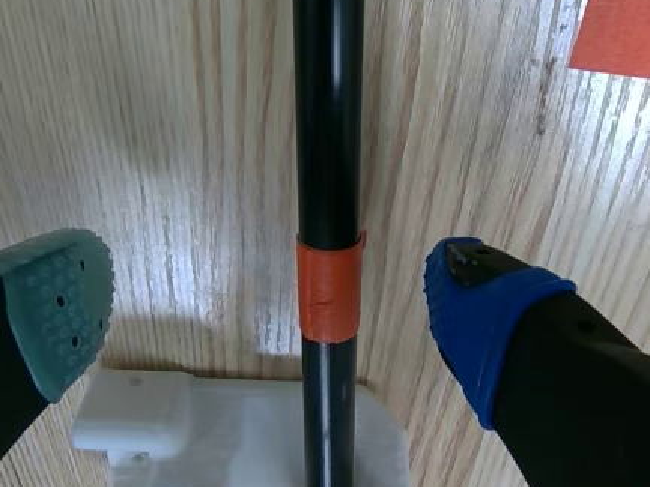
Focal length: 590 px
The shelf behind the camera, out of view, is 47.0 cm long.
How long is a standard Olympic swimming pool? 50 metres
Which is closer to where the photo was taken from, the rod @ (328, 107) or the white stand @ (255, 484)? The rod
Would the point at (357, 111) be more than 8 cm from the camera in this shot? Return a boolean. True
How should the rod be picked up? Close evenly on both sides, then lift slowly.
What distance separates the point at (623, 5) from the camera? 11.1 cm
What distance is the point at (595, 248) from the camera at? 14.2 cm
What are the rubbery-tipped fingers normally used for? Grasping
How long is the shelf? The shelf is 47.0 cm long.
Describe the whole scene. A black rod with an orange-red band runs down the middle of the view, between two black fingers with teal and blue tips. A white plastic object is at the bottom, and a flat red-orange patch is in the top right corner. The background is a light wood-grain surface.
